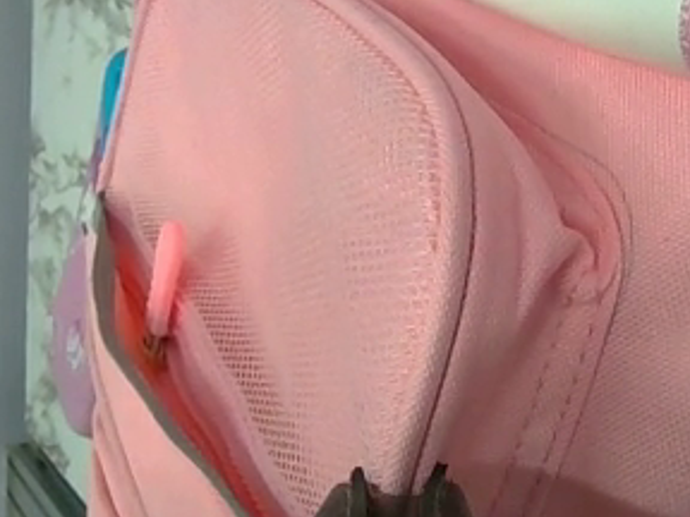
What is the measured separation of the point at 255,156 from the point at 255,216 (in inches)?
0.48

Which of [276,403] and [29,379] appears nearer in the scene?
[276,403]

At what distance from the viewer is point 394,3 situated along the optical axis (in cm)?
19.6

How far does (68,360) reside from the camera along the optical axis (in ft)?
1.758

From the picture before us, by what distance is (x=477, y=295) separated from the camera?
13.6 cm

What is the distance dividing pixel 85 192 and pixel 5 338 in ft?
0.719

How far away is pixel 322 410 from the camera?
0.538 feet

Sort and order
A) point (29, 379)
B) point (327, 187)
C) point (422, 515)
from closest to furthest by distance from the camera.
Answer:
point (422, 515)
point (327, 187)
point (29, 379)

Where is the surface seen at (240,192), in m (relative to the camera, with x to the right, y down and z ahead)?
(-0.021, -0.013, 0.202)

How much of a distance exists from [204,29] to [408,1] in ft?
0.169

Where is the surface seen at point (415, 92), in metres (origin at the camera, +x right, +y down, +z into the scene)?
(0.011, -0.026, 0.151)

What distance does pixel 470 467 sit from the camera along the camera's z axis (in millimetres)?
145

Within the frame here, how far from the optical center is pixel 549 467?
147 mm

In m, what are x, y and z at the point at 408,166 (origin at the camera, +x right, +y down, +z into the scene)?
(0.010, -0.014, 0.149)

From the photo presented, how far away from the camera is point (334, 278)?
16.5 centimetres

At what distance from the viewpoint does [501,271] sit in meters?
0.139

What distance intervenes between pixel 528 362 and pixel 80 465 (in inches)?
22.23

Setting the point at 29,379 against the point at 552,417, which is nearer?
the point at 552,417

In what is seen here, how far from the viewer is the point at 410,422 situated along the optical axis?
0.451ft

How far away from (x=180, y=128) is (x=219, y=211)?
0.101 feet

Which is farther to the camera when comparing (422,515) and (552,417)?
(552,417)

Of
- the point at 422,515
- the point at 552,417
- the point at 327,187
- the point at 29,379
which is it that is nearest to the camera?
the point at 422,515

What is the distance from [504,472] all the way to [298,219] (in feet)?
0.202
